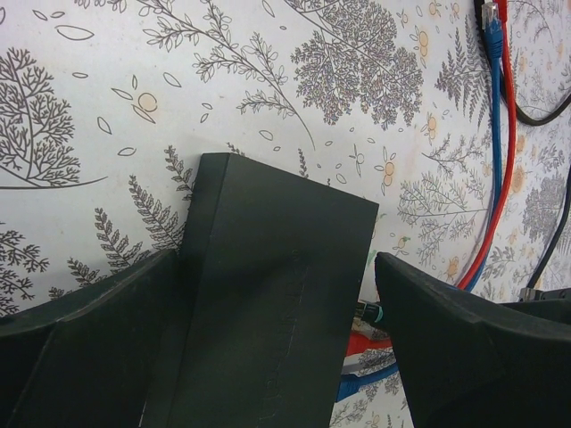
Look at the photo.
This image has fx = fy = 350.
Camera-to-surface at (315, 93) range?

Approximately 19.0 centimetres.

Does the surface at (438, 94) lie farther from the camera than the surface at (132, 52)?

Yes.

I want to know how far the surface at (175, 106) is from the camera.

Approximately 14.5 centimetres.

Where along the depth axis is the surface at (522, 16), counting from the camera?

Approximately 33.7 centimetres.

